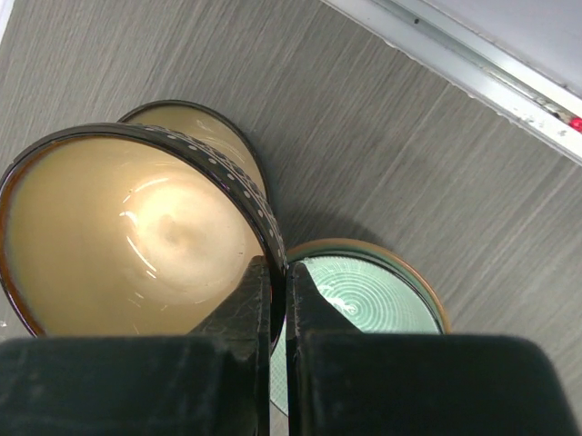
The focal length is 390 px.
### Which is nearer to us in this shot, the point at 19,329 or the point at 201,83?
the point at 201,83

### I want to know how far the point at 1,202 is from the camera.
0.139 metres

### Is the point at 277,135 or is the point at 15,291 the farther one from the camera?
the point at 277,135

